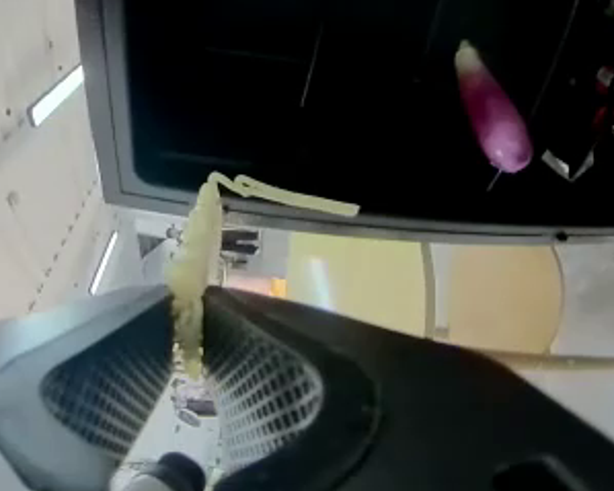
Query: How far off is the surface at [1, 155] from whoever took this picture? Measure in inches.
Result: Measured from the camera, the surface at [1, 155] is 62.6 in away.
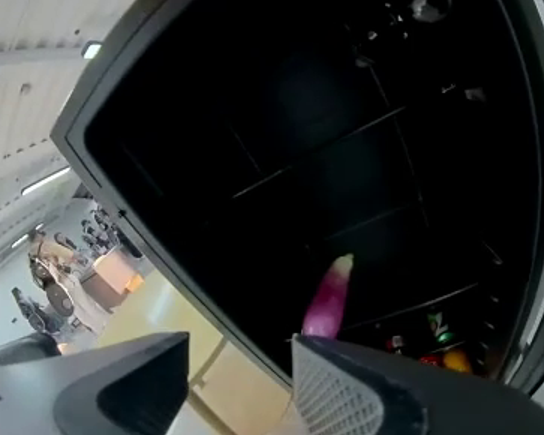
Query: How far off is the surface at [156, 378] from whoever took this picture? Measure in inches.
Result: Measured from the camera, the surface at [156, 378] is 2.9 in away.
